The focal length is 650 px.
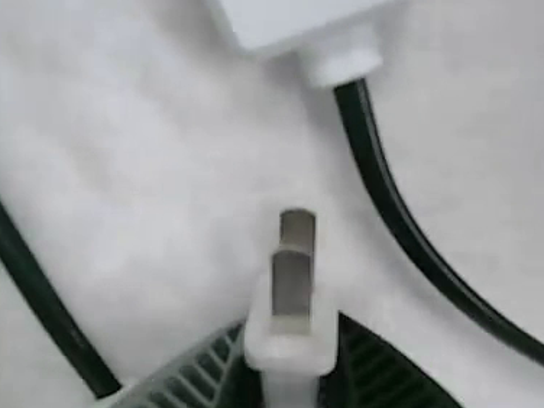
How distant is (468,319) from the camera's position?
0.119 meters

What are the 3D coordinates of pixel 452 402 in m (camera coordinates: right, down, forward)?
(0.028, 0.031, 0.100)

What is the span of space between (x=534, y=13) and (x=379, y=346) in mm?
61

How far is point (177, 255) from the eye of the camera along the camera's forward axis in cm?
12.1

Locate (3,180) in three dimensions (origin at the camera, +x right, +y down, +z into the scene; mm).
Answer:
(-48, -4, 120)

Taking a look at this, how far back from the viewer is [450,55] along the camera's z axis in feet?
0.344

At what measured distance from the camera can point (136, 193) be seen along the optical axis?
0.387ft

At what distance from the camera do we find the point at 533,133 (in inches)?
4.23

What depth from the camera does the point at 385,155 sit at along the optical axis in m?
0.106

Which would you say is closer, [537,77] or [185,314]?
[537,77]

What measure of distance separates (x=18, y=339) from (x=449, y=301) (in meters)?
0.084

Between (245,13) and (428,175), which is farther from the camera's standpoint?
(428,175)

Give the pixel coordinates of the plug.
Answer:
(292, 304)

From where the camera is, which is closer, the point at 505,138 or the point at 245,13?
the point at 245,13

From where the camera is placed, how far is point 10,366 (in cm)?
13.3

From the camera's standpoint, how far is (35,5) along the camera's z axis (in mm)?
109

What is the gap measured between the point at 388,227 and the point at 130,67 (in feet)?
0.167
